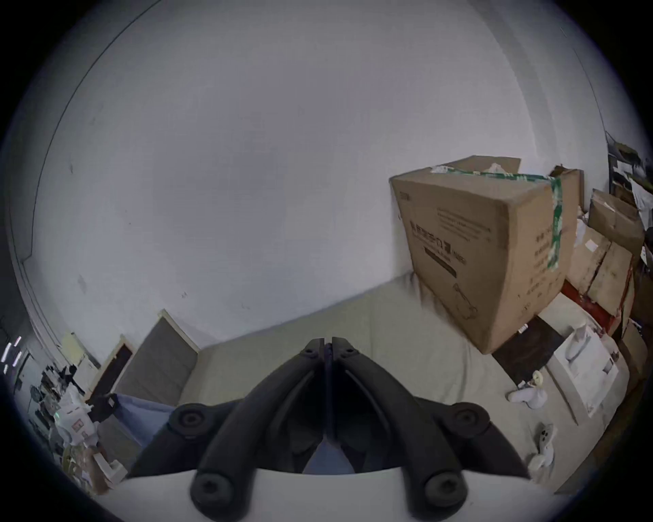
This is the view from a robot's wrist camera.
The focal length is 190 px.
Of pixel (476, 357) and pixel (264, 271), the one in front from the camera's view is pixel (476, 357).
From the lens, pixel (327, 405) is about 8 centimeters away.
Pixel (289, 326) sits 99 centimeters from the camera.
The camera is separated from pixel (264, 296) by 97 centimeters.
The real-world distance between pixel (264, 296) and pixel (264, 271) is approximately 15 centimeters.
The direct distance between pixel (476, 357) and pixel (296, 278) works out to 84 centimeters.
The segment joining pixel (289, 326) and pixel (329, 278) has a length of 34 centimeters.
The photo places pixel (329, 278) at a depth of 96 centimeters.
